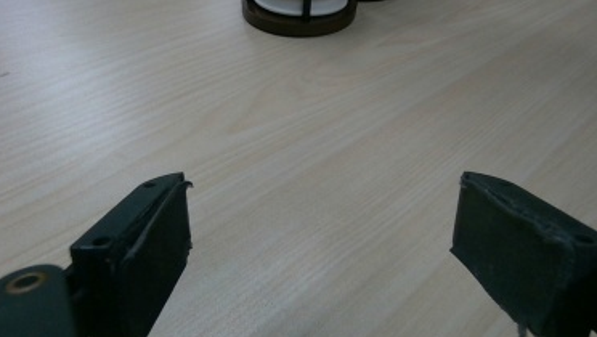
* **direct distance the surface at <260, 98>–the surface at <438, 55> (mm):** 154
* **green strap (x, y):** Green strap not visible.
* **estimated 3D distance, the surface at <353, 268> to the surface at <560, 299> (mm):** 97
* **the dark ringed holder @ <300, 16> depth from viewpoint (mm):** 284
